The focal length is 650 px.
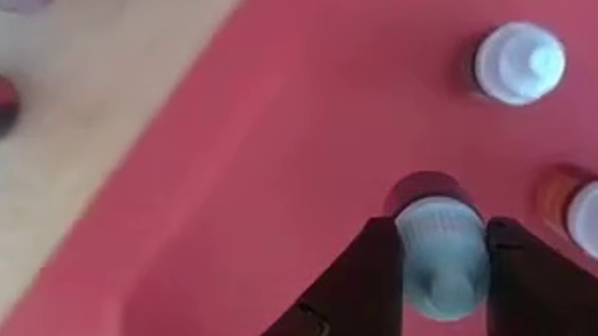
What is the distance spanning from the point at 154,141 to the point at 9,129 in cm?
3.6

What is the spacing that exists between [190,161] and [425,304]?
9.9cm

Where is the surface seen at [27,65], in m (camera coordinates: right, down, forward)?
(-0.069, -0.027, 0.180)

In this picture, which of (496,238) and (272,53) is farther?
(272,53)

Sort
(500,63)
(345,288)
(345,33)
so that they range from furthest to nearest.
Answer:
(345,33) > (500,63) > (345,288)

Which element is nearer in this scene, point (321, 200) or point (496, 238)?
point (496, 238)

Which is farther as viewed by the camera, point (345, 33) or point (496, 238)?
point (345, 33)

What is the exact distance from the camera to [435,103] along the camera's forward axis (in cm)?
17.6

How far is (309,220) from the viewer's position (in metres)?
0.18

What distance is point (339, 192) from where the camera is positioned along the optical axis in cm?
18.0

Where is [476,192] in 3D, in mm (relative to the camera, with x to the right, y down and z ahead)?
(49, 7, 178)

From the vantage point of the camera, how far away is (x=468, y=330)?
183 millimetres

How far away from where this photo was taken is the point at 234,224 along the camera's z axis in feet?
0.60

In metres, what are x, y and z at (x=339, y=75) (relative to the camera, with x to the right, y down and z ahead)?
(0.011, -0.025, 0.176)

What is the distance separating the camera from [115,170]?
0.18 metres

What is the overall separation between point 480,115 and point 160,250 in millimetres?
94

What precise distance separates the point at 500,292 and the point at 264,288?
10.3 centimetres

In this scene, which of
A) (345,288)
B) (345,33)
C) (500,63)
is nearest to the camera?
(345,288)

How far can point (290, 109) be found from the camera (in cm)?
17.8

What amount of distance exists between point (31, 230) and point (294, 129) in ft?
0.24

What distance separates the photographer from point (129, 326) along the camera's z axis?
187mm

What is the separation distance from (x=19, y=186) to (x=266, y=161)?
0.213ft

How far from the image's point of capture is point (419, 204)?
10.9 cm
